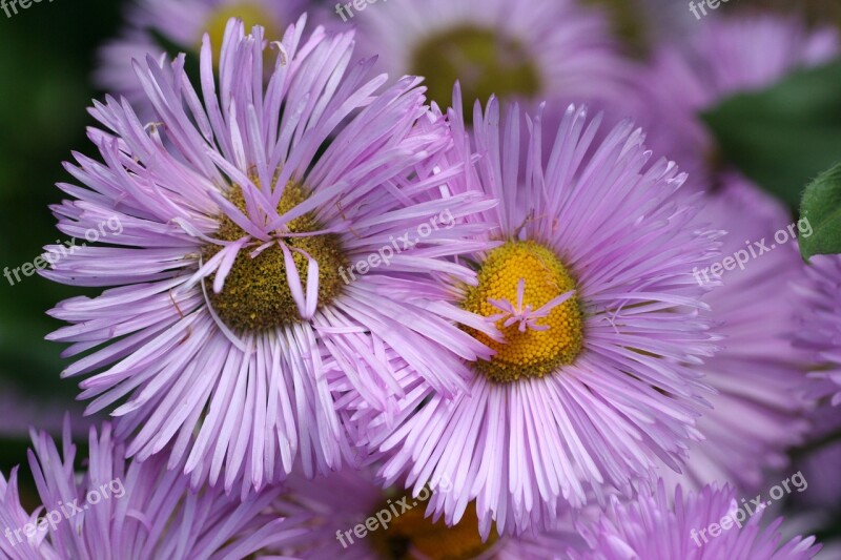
deeper of the background flower at (752,345) and the purple flower at (263,257):
The background flower.
distance from camera to the point at (806,423):
17.8 centimeters.
the purple flower at (263,257) to the background flower at (752,345) dist:
7.1 centimeters.
camera-to-point at (222,372) distance:
14.3 centimeters.
the point at (38,411) depth:
19.5 centimeters.
the point at (498,189) depth:
14.3 centimeters.
the point at (222,372) to the point at (38,411) dist:
6.1 centimeters.
